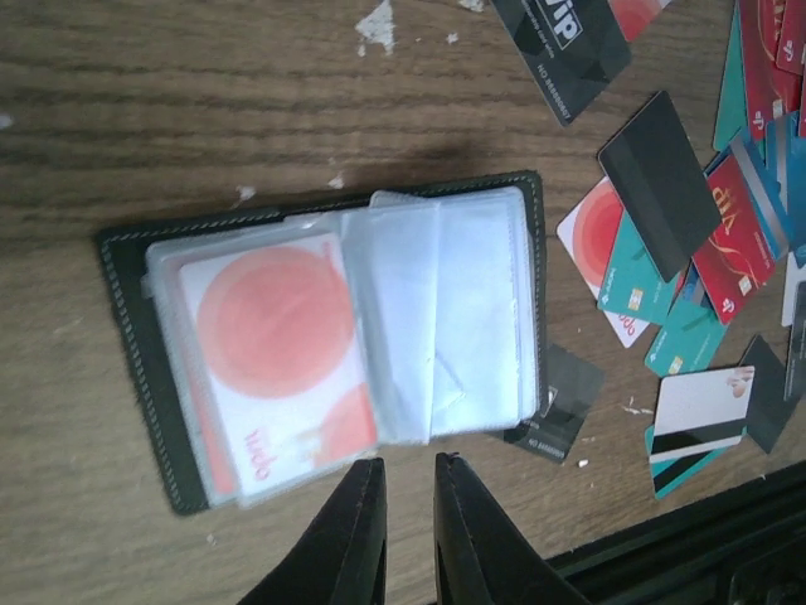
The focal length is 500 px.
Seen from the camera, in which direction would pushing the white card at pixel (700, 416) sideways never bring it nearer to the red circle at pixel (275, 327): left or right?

right

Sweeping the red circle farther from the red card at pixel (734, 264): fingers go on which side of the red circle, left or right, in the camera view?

right

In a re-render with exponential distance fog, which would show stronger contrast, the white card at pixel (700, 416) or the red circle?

the red circle

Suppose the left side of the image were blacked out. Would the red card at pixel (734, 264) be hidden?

no

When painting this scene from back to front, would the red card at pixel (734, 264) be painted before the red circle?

yes

